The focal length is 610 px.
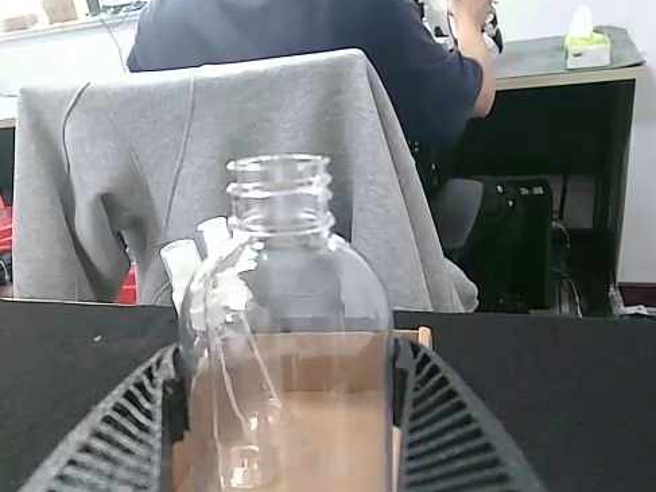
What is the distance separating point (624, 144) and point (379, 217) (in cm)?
87.1

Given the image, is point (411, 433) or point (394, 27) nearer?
point (411, 433)

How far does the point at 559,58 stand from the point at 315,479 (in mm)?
1218

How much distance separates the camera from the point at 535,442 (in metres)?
0.341

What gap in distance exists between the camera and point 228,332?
12.0 centimetres

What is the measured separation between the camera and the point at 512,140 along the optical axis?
52.97 inches

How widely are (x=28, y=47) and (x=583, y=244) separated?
1501mm

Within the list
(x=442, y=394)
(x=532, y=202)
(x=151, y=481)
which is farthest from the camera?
(x=532, y=202)

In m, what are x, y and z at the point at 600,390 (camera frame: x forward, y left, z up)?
(0.371, -0.161, -0.086)

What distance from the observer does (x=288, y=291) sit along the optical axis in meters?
0.120

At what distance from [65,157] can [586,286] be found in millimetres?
1125

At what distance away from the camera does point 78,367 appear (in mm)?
472

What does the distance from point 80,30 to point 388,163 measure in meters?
1.308

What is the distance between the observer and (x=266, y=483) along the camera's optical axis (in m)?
0.123

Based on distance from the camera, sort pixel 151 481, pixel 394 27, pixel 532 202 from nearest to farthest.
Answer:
pixel 151 481
pixel 394 27
pixel 532 202

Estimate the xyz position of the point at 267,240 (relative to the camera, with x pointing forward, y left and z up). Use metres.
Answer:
(0.123, 0.012, 0.001)

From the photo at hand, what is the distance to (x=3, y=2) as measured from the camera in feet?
5.337

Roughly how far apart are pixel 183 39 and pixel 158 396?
0.670 meters

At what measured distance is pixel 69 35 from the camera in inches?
63.15

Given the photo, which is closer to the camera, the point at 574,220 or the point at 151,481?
the point at 151,481

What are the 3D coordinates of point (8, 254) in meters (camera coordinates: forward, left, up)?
(1.317, 0.698, -0.018)

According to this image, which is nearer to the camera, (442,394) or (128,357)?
(442,394)

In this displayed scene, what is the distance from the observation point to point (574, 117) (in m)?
1.304
